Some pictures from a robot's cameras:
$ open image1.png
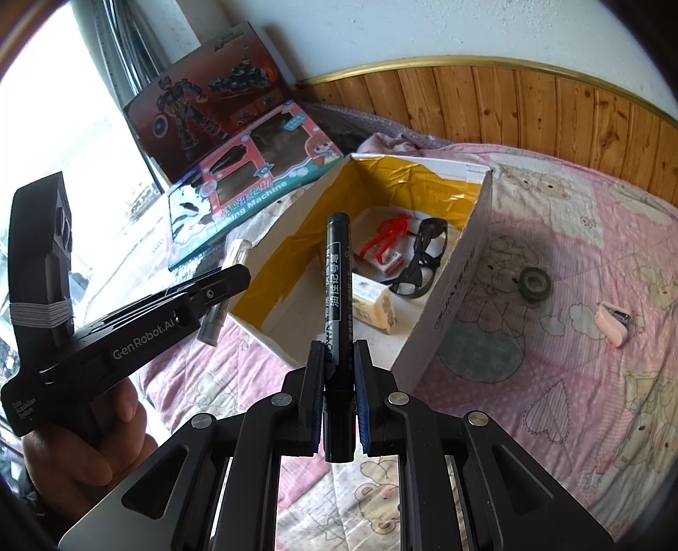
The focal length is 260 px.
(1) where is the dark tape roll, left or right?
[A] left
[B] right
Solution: B
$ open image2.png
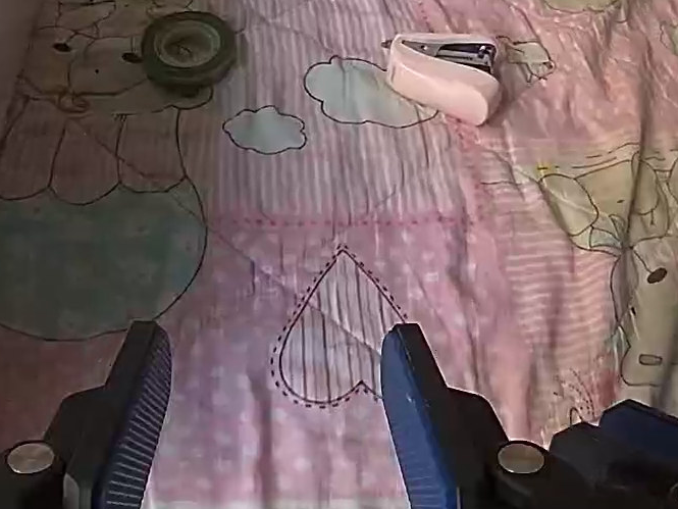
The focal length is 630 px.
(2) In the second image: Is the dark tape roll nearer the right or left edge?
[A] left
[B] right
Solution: A
